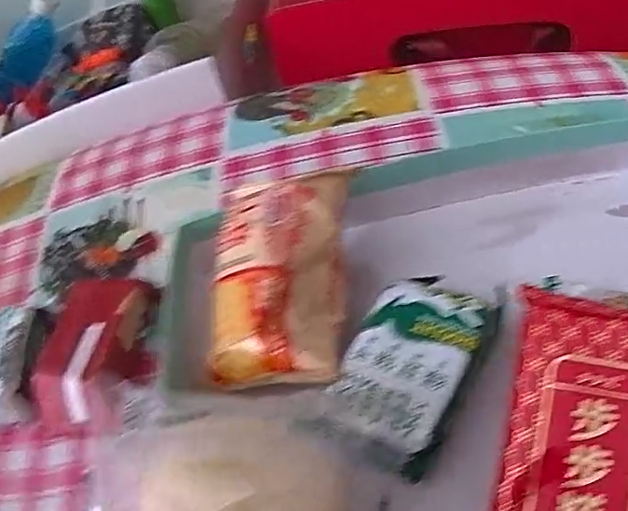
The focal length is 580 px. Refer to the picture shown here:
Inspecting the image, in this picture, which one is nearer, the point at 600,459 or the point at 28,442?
the point at 600,459

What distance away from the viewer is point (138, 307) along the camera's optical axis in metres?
0.260

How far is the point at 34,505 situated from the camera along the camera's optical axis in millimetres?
216

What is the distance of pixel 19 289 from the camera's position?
32.1 centimetres

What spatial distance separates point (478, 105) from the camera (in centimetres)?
31.9

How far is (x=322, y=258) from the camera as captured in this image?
0.221m

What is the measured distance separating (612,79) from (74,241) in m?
0.342

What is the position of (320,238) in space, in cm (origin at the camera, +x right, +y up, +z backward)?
(0.2, 0.7, -22.1)

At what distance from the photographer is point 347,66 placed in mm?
446

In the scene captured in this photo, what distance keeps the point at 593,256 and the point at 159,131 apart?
28.3cm

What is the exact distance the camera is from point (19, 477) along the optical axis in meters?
0.229

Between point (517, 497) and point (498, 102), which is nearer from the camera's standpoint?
point (517, 497)

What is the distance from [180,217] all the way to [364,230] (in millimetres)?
108

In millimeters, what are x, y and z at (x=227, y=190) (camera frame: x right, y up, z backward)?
(-49, 38, -323)

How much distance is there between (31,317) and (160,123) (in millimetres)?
176

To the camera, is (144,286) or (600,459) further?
(144,286)

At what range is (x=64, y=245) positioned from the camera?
332 mm

